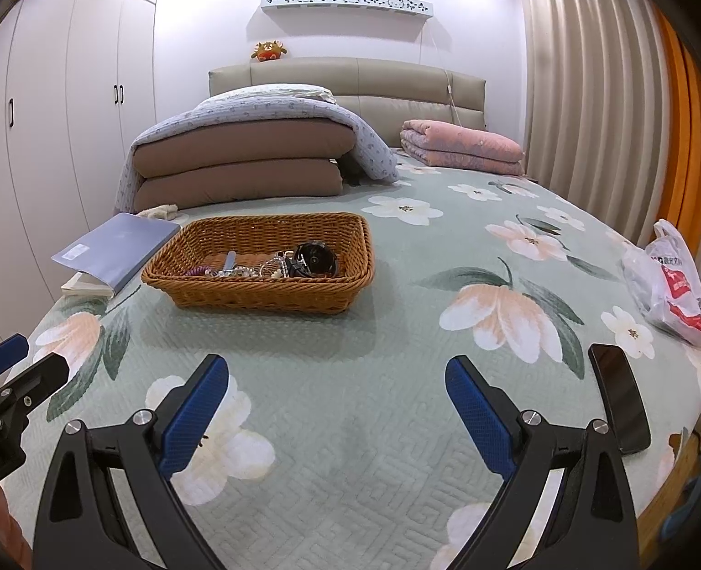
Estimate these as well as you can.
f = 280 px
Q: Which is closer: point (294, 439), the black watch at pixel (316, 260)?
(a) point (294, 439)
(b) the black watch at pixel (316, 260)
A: (a)
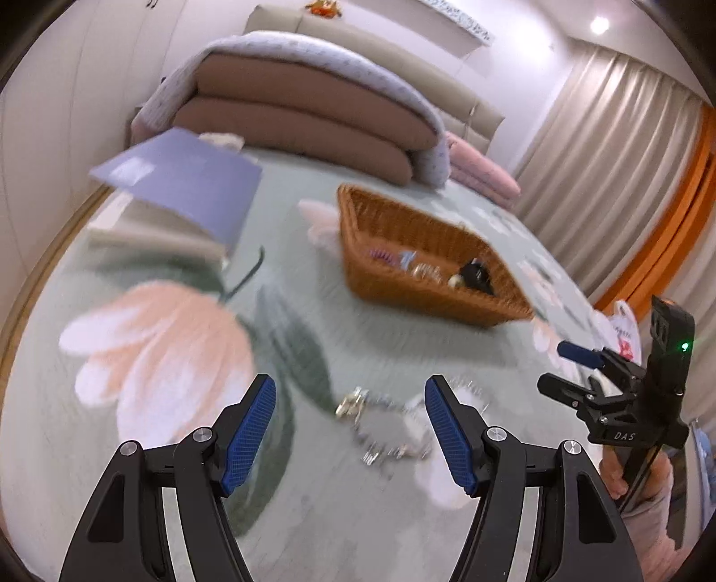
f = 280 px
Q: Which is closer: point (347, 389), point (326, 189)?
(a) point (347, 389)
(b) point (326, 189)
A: (a)
